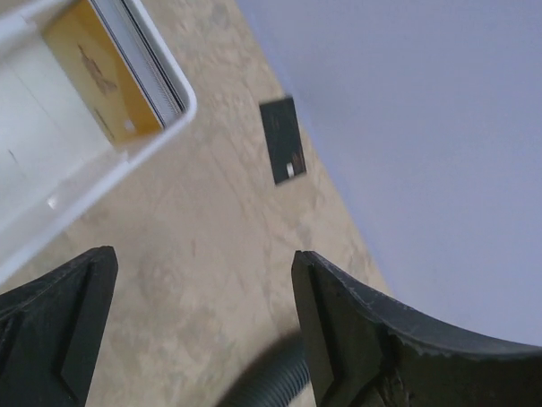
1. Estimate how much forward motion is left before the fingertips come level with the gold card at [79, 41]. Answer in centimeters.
14.5cm
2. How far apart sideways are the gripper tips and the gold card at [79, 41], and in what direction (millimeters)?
Left by 80mm
